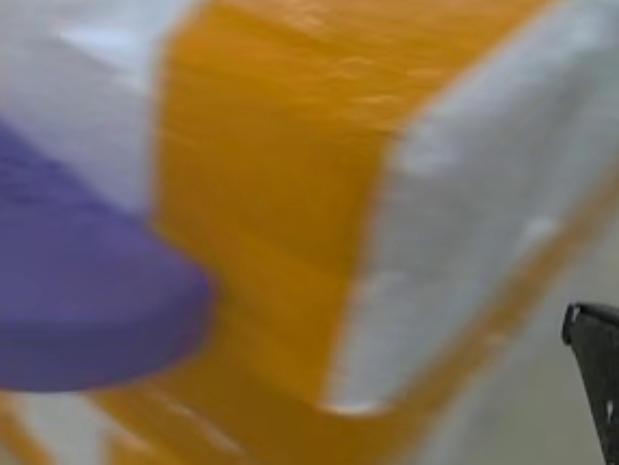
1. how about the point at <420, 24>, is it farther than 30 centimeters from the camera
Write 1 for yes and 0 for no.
0
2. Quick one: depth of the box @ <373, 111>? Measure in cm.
Approximately 13.8 centimeters.
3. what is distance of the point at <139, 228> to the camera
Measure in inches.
Approximately 6.8 inches.
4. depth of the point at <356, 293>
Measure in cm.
Approximately 15.4 centimeters.
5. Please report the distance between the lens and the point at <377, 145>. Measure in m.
Approximately 0.137 meters.
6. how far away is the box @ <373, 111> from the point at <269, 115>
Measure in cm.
Approximately 1.7 centimeters.
